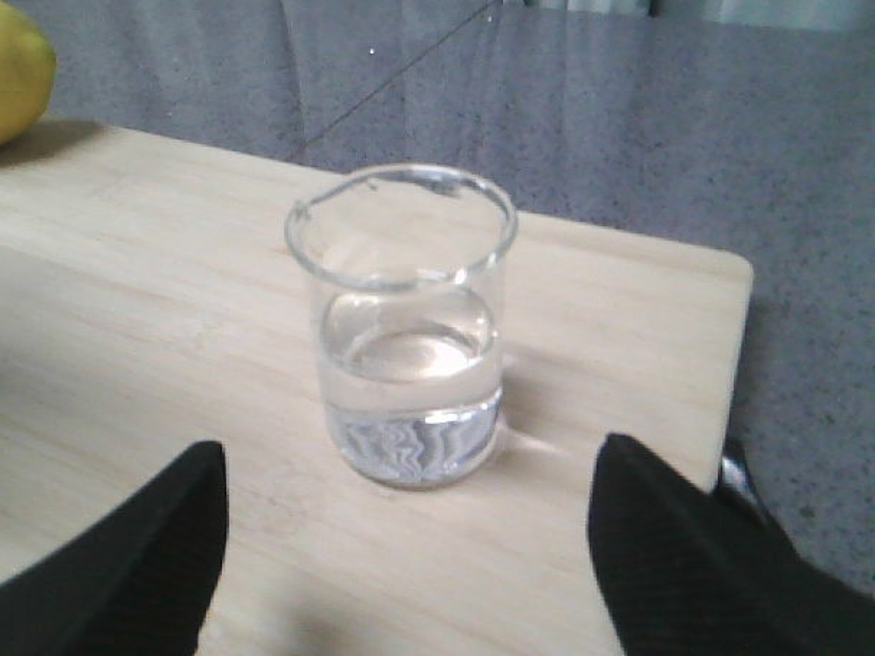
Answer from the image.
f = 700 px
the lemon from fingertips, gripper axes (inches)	6.6 left, 2.4 up and 8.3 forward
